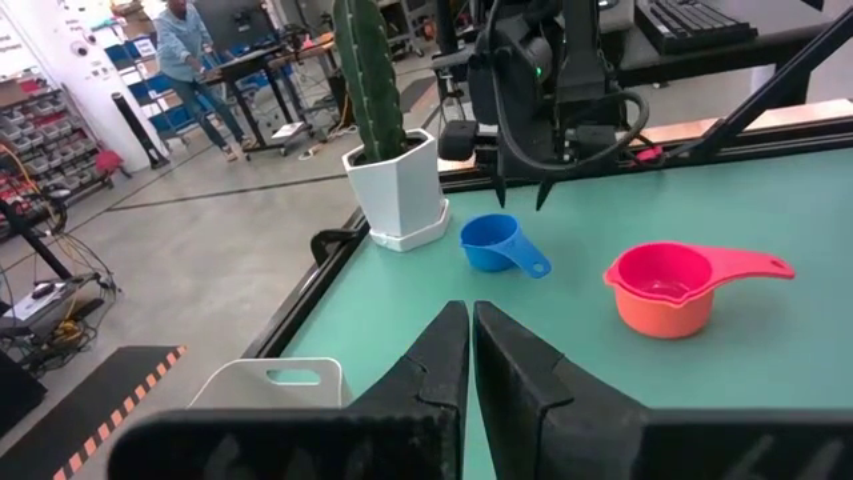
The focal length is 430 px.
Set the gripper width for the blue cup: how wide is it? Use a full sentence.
In reality, the blue cup is 7 centimeters wide.
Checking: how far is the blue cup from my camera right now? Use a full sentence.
The camera sees the blue cup at a depth of 50 centimeters.
